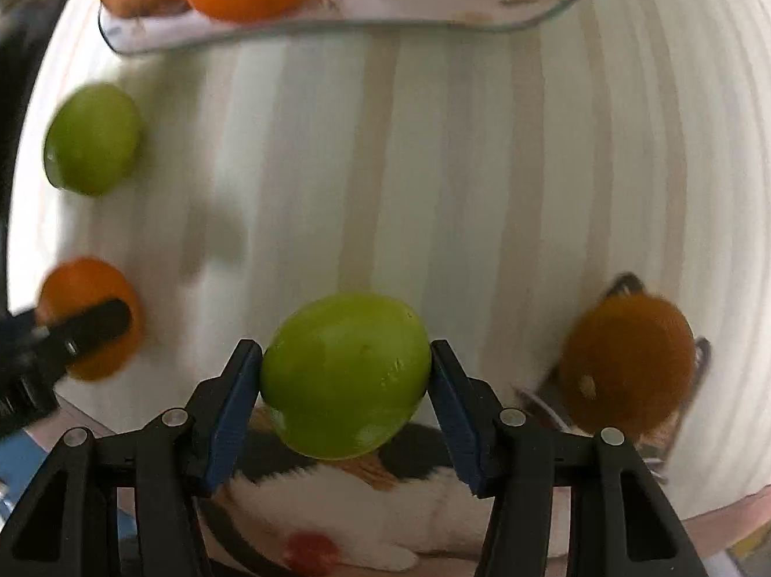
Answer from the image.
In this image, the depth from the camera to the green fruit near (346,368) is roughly 9.4 cm.
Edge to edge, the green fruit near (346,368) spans 5.1 cm.
